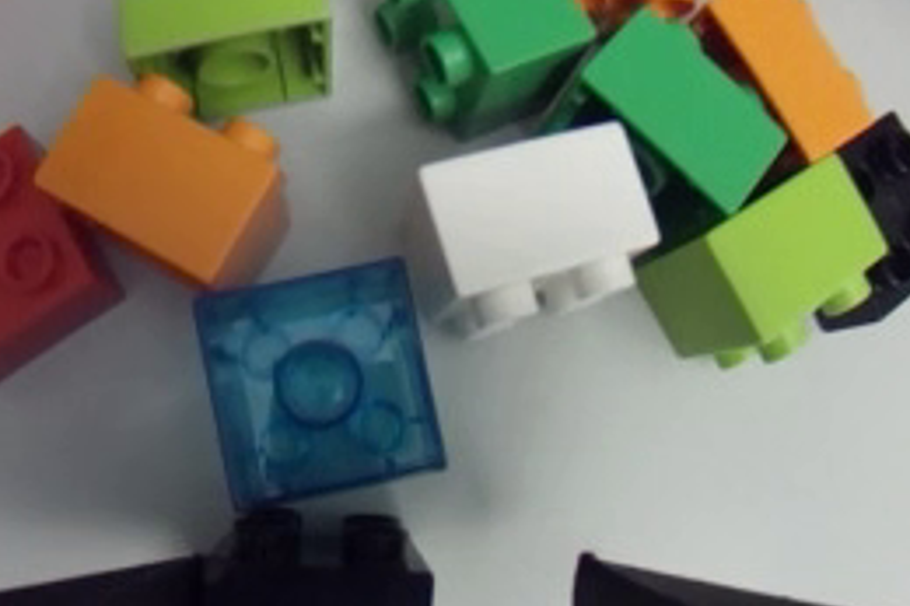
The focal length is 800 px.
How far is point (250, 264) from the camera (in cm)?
12.3
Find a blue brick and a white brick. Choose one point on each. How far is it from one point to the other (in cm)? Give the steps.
Blue brick: pixel (320, 394), depth ≈ 11.5 cm
White brick: pixel (530, 222), depth ≈ 10.9 cm
Gap in the image plane ≈ 3.8 cm
Depth gap = 11.5 - 10.9 = 0.6 cm
Distance = sqrt(gap in the image plane^2 + depth gap^2) = sqrt(3.8^2 + 0.6^2) = 3.8 cm
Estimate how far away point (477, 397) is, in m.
0.138
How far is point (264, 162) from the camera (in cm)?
10.6
